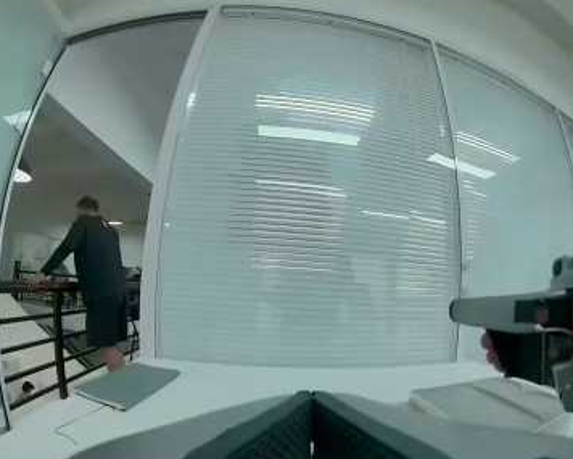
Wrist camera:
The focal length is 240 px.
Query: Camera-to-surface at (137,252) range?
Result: 349.5 cm.
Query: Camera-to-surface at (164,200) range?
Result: 79.7 cm.
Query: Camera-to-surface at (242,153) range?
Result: 84.9 cm.
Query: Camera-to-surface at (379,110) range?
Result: 91.1 cm.
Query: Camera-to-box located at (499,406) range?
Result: 23.9 cm.
